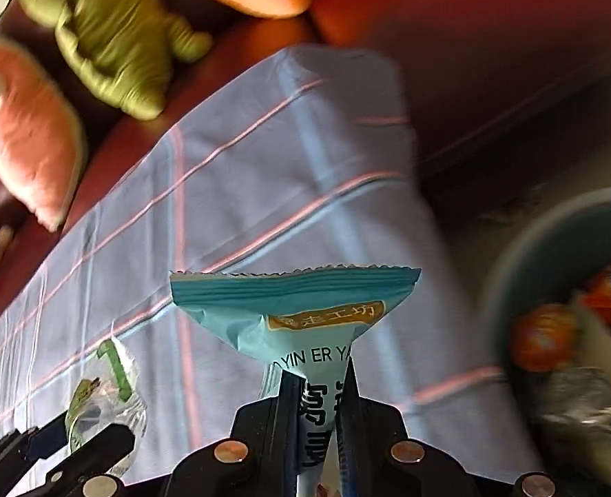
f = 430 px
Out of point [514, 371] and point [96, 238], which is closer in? Point [514, 371]
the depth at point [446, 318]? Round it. 23 centimeters
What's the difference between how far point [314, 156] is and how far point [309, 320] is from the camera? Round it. 26 centimeters
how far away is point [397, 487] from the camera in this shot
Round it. 7 centimeters
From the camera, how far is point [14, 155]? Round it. 82 centimeters
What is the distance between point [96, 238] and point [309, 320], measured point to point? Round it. 54 centimeters
